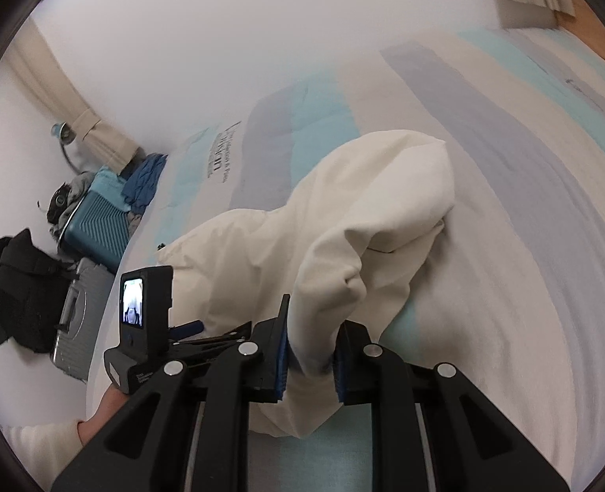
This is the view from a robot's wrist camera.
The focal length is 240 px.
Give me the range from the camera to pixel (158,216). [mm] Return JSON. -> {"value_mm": 604}
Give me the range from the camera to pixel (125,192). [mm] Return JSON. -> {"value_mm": 727}
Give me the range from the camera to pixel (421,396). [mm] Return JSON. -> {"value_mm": 61}
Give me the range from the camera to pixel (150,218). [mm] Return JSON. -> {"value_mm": 643}
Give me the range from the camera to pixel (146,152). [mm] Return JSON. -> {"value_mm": 815}
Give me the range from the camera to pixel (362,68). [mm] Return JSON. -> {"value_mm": 434}
